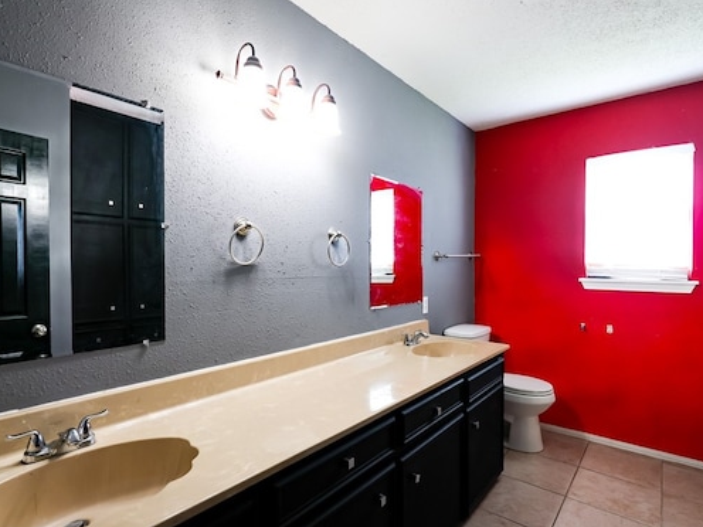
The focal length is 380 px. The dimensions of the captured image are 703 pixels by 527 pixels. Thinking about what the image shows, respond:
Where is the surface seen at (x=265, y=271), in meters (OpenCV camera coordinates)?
(-0.35, 0.04, 1.62)

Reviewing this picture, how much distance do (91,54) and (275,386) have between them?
1.24 m

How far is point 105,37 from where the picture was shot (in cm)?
120

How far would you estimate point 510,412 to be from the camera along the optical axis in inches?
102

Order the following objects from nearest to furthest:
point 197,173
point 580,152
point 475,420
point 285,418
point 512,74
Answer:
point 285,418 → point 197,173 → point 475,420 → point 512,74 → point 580,152

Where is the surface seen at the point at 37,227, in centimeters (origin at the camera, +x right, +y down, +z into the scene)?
(-83, -9, 106)

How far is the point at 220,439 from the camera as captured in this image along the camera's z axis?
1.06 meters

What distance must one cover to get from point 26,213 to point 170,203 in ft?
1.25

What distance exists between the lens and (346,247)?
198cm

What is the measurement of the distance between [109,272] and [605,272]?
2922mm

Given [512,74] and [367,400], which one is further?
[512,74]

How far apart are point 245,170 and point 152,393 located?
2.85 ft

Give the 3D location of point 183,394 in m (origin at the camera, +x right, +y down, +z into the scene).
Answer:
(-0.56, 0.45, 1.31)

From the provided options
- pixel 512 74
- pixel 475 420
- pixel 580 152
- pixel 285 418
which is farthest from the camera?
pixel 580 152

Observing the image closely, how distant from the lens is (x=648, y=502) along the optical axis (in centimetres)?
196

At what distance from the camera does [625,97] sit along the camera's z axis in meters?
2.55

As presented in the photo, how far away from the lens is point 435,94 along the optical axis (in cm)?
258

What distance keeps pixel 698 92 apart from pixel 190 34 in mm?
2900

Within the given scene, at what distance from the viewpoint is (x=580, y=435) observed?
272 cm

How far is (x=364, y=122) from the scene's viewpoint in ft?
6.95

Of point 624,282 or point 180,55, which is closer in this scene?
point 180,55

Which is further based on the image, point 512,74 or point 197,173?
point 512,74

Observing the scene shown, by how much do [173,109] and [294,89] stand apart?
0.48 metres
